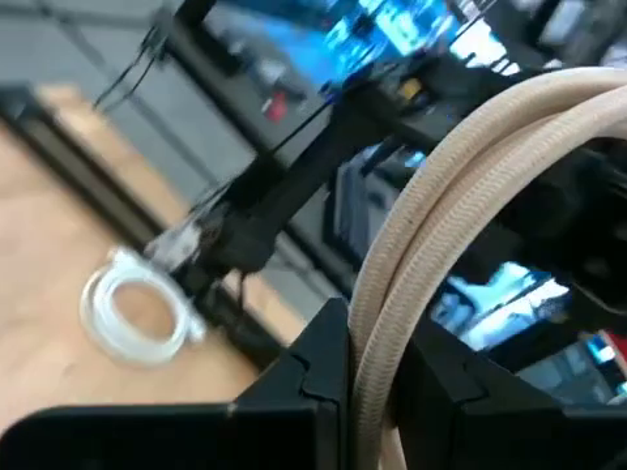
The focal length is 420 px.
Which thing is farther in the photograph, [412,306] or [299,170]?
[299,170]

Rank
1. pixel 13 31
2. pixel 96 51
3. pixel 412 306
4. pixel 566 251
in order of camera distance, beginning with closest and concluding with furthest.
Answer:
pixel 412 306 → pixel 566 251 → pixel 13 31 → pixel 96 51

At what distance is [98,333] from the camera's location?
0.512 metres

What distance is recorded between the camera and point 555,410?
0.036m

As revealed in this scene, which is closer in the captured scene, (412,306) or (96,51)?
(412,306)

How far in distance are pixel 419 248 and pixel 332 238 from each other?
0.894 m

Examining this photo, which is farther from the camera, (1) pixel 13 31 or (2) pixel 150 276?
(1) pixel 13 31

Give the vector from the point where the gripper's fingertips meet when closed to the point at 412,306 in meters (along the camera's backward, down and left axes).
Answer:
(0.032, -0.007, -0.005)

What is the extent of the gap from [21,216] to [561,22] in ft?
1.945

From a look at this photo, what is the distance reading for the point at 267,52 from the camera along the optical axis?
48.58 inches

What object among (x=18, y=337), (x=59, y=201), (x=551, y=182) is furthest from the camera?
(x=59, y=201)

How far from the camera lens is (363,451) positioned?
0.082m

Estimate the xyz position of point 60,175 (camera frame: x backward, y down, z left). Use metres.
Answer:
(-0.614, -0.085, 0.363)

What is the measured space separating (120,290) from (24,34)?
232.2 centimetres

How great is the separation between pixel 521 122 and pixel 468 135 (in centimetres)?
1.2

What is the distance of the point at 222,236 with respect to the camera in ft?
1.957

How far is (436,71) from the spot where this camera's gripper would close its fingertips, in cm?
39.7

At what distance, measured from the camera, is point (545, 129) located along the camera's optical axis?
7.8 cm

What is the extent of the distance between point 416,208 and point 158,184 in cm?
74.8

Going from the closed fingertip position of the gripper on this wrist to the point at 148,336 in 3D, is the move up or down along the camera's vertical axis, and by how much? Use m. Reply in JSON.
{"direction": "down", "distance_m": 0.114}

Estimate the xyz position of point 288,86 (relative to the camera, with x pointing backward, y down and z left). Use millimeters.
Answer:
(-1188, -415, 70)

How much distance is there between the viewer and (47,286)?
0.502m

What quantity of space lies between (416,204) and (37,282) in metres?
0.539

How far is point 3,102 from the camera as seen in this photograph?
602 millimetres

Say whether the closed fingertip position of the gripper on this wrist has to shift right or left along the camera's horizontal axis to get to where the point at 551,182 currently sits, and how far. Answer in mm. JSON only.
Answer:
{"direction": "right", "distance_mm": 94}

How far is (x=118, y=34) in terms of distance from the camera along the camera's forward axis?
9.608ft

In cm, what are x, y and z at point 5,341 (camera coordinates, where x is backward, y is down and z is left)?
(-43.4, 10.9, 31.3)
